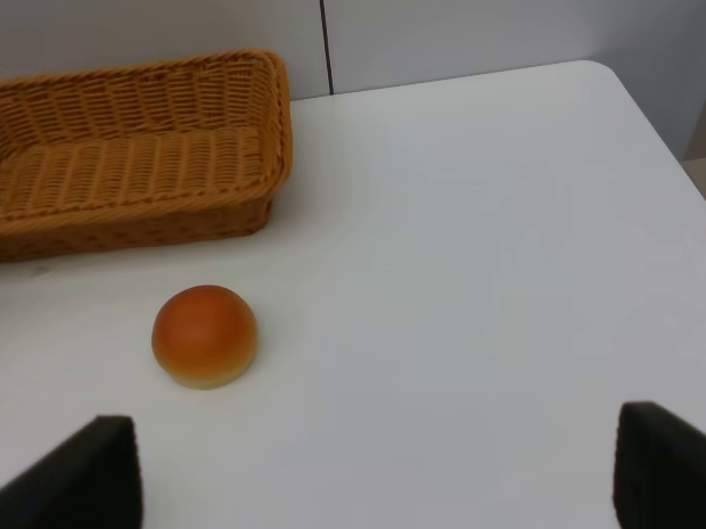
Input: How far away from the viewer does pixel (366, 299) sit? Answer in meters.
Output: roughly 0.488 m
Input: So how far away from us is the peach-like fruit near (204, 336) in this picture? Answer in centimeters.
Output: roughly 42.1 cm
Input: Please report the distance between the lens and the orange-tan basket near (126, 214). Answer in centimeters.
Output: roughly 47.7 cm
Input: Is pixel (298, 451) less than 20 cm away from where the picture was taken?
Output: no
